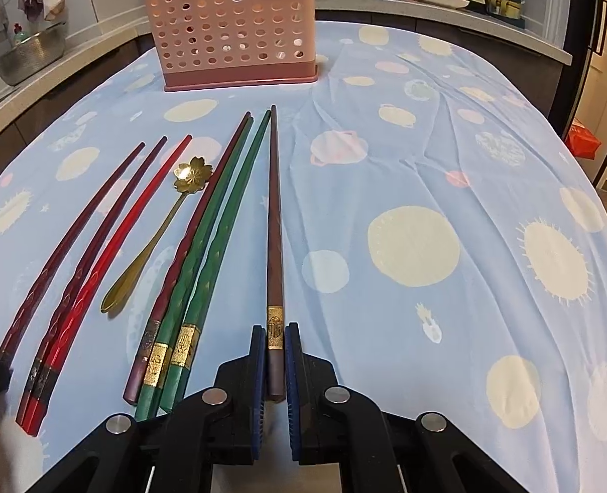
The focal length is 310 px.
I'm checking: the brown chopstick at pixel <273, 223> further than 300 millimeters from the camera? (Y/N)
N.
I'm checking: the spot at pixel <35, 338> further than 200 millimeters from the camera? (Y/N)
N.
I'm checking: the spot at pixel <198, 183> further than 240 millimeters from the camera? (Y/N)
N.
